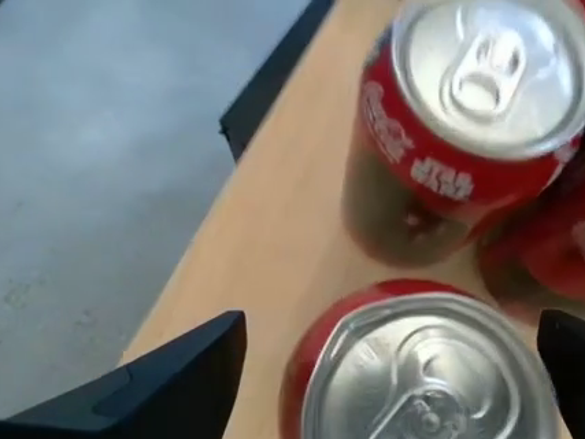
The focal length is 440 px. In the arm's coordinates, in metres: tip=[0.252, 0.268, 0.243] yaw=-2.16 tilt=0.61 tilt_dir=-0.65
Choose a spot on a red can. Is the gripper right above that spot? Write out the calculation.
Red can: pixel (418, 398)
Where the gripper would land: (387, 328)
Error right in the image ~ 0.004 m
Error up in the image ~ -0.015 m
Image right, in the arm's axes = (cos(yaw), sin(yaw)) = (cos(-2.16), sin(-2.16)) = (-0.556, -0.831)
Image up, in the arm's axes = (-sin(yaw), cos(yaw)) = (0.831, -0.556)
Move = error right * image right + error up * image up = 0.004 * (-0.556, -0.831) + (-0.015) * (0.831, -0.556) = (-0.015, 0.005) m
Goal = tip + move = (0.252, 0.268) + (-0.015, 0.005) = (0.237, 0.273) m
Distance to move = sqrt((-0.015)**2 + 0.005**2) = 0.016 m
Lined up (within 0.02 m)? 0.016 < 0.02, so yes
